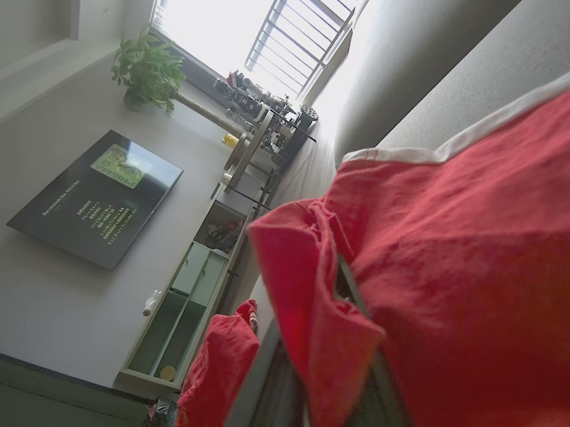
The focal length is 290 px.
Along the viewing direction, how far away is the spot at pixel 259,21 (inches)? I'd say 144 in.
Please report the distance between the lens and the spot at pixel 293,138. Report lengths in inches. Around 119 in.
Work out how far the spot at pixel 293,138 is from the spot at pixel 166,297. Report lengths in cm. Close to 187 cm.
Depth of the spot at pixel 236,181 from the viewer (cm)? 246 cm.
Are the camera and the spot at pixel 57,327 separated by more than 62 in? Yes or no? yes
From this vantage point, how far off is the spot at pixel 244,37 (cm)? Close to 380 cm.
